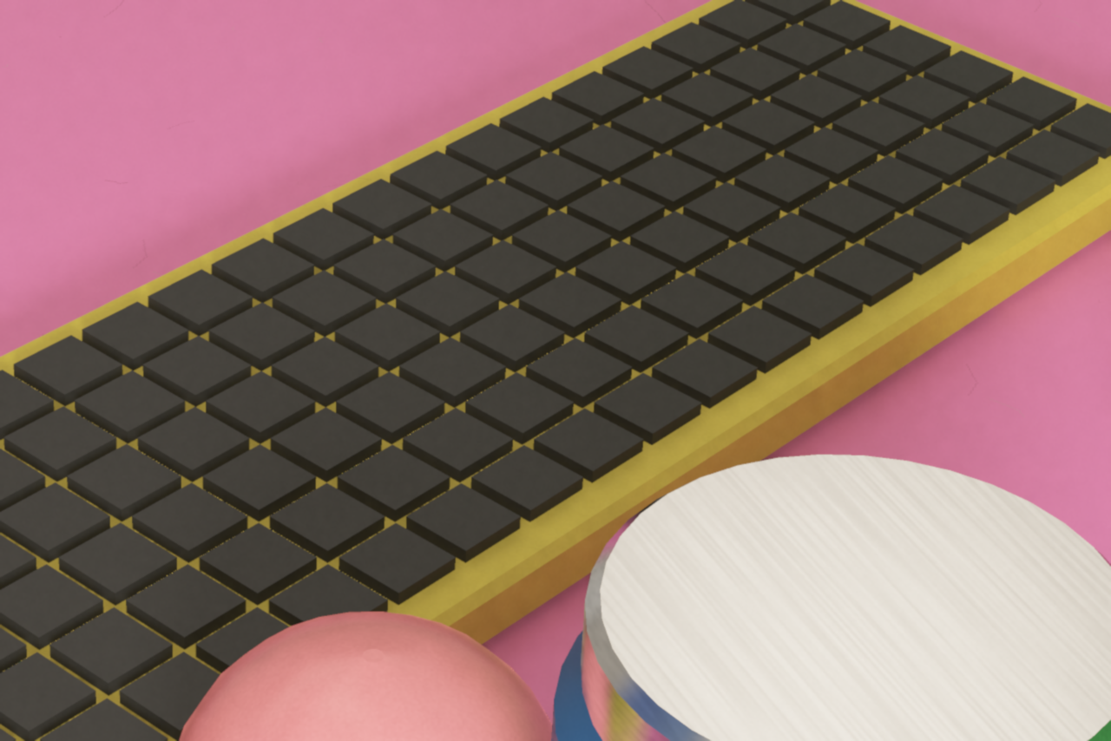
Question: Is the camera closer to the keyboard at x=512, y=346 than to pixel x=414, y=700? Reply YES or NO.
Answer: NO

Question: Report the depth value at pixel x=430, y=247. In inches, please. Leave out the unit.
Answer: 28.3

Question: Tell me how far into the scene pixel x=485, y=637 sits, measured from the camera. In inches, please. Leave out the unit.
Answer: 24.7

Question: how far is it pixel x=485, y=637 to pixel x=747, y=285
In inches, please. Leave out the unit.
Answer: 4.9

Question: What distance separates pixel x=143, y=452 from the camera? In inches, please. Leave out the unit.
Answer: 25.7

